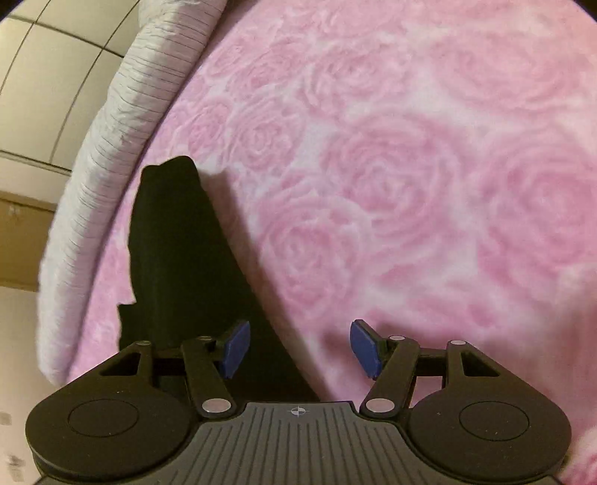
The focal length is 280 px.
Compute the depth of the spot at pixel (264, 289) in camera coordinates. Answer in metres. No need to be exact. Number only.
0.25
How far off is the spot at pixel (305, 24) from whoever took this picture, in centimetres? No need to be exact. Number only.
29
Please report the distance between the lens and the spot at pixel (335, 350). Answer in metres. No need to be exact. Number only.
0.20
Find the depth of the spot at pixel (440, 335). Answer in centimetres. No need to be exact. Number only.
16
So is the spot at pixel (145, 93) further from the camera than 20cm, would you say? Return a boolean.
true
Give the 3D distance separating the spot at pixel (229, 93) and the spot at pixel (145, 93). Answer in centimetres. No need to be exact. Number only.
22
